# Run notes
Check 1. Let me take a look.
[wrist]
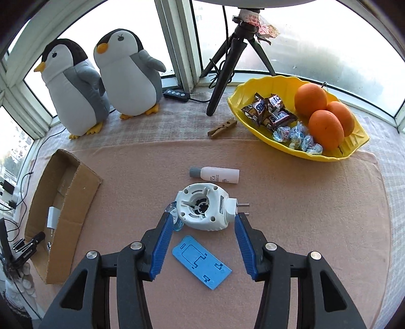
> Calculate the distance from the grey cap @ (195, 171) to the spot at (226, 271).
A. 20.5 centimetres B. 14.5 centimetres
B. 14.5 centimetres
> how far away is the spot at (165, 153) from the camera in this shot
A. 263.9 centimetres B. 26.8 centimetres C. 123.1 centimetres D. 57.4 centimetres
B. 26.8 centimetres
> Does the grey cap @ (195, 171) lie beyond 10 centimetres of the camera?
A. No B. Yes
B. Yes
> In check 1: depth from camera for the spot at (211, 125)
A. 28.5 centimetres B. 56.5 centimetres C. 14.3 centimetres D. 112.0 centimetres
A. 28.5 centimetres
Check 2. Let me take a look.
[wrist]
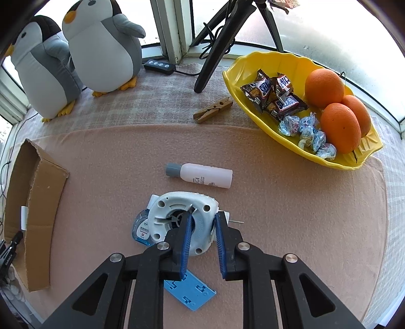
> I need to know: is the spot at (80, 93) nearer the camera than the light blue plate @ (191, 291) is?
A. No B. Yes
A. No
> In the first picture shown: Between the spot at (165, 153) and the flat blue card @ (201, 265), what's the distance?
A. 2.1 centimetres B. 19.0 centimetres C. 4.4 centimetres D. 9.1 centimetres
B. 19.0 centimetres
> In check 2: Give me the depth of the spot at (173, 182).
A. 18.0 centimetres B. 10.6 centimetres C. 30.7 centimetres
A. 18.0 centimetres
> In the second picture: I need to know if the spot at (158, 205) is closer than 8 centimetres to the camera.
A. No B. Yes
A. No
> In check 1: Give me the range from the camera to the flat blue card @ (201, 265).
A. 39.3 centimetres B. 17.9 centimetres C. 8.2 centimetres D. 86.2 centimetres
B. 17.9 centimetres
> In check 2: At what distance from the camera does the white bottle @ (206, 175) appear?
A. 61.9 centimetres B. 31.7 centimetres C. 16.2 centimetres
C. 16.2 centimetres
